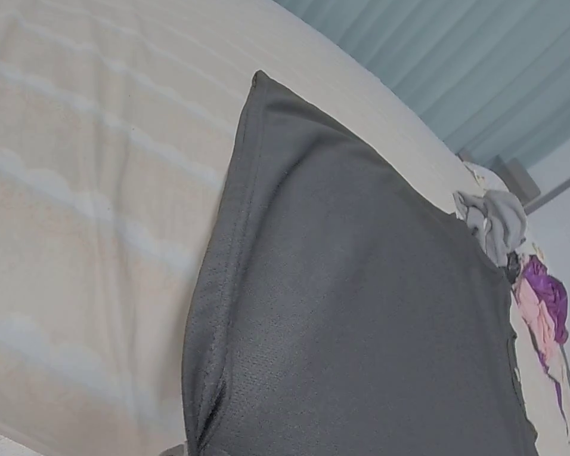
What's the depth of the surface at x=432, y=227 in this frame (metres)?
About 0.409m from the camera.
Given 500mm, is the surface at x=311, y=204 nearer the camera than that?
yes
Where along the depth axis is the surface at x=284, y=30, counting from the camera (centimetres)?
The depth is 76.1cm.
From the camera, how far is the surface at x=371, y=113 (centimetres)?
About 69.0cm from the camera.
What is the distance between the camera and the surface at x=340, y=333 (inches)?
That's 8.2in.
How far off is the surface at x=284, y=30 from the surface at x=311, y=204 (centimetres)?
69.4cm or so.
